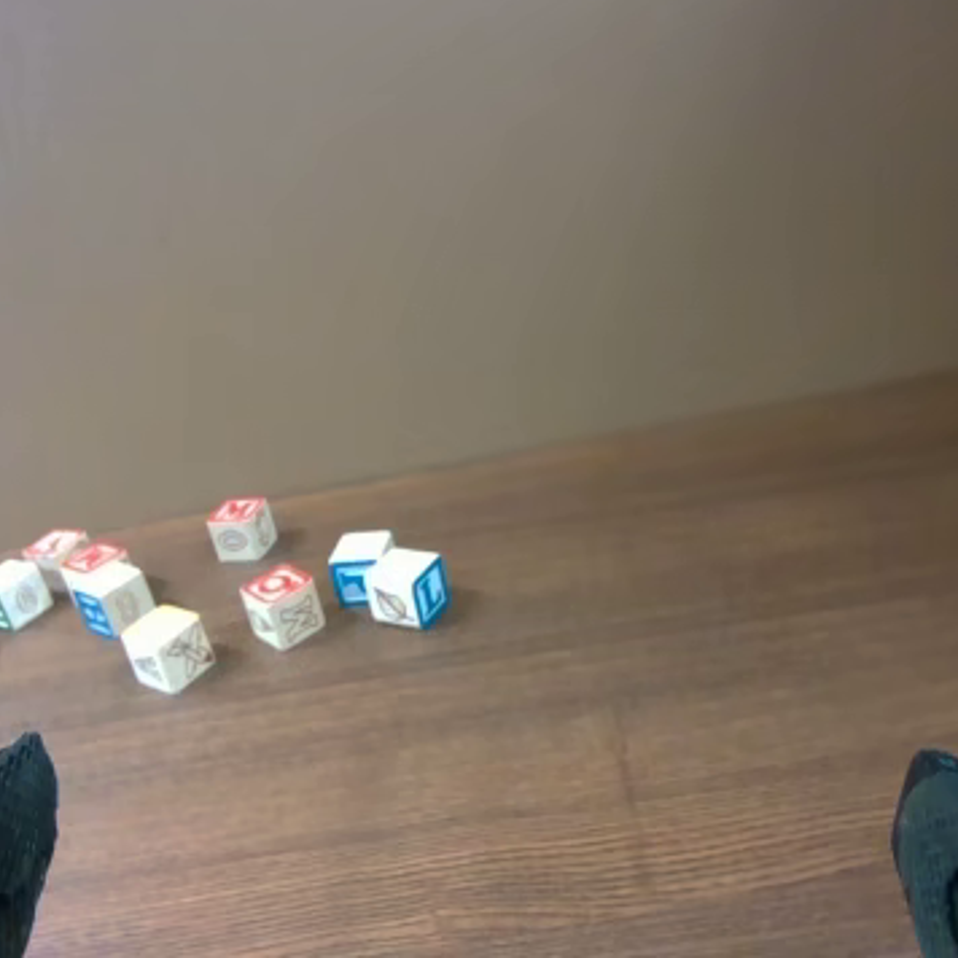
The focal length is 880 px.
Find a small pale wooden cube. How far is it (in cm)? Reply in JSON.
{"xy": [170, 652], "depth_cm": 43.6}
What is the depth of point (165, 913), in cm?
31.9
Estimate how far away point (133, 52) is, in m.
0.512
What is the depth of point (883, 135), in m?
0.565
